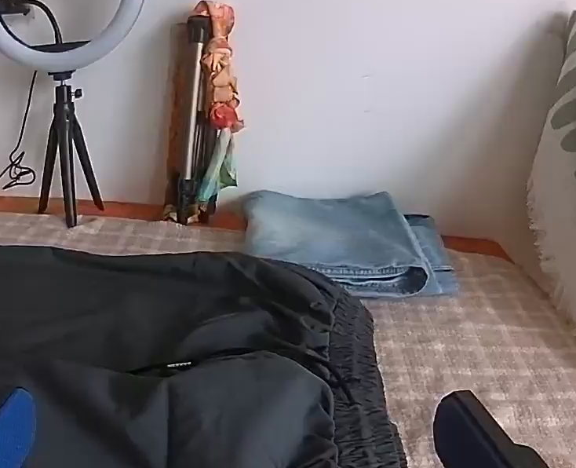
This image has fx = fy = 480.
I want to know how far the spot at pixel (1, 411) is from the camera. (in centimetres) 8.3 centimetres
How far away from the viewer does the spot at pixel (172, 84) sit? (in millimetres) 682 millimetres
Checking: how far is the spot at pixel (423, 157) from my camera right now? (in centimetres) 73.8 centimetres
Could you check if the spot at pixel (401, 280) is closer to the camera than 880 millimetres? yes
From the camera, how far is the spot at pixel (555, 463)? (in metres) 0.339 metres
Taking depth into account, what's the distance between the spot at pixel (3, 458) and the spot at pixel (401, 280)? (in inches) 19.7 inches
